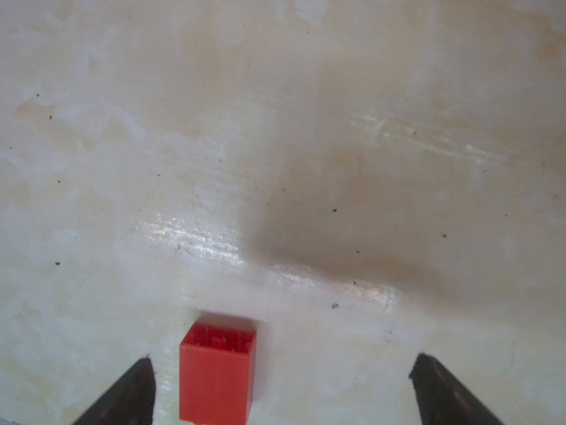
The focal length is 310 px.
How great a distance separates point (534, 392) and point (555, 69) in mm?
126

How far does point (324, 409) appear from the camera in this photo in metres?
0.158

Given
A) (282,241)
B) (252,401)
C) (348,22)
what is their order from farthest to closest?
1. (252,401)
2. (282,241)
3. (348,22)

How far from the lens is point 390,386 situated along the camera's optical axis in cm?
15.0

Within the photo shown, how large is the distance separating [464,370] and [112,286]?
0.552 feet

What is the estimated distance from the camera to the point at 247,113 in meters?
0.128

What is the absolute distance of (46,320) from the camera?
0.167m

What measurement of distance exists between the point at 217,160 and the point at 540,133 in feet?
0.412

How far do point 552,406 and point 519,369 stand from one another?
23mm

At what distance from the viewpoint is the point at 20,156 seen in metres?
0.146

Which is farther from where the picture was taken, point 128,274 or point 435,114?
point 128,274

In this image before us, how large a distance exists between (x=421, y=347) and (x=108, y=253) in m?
0.151

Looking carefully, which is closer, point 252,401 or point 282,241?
point 282,241

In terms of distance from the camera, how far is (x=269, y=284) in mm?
145

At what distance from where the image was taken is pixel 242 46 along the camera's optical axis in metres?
0.122

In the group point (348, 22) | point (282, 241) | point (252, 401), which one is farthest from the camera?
point (252, 401)

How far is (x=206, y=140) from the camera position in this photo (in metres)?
0.133

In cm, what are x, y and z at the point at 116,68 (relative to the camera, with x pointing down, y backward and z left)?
(-5.7, -13.0, 7.1)

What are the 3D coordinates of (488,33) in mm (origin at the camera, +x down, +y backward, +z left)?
(-60, -110, -74)

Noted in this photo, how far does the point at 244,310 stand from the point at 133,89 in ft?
0.342

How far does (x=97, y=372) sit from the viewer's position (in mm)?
171

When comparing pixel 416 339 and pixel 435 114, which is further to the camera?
pixel 416 339

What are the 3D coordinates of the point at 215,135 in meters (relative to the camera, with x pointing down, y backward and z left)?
(-0.031, -0.132, 0.028)
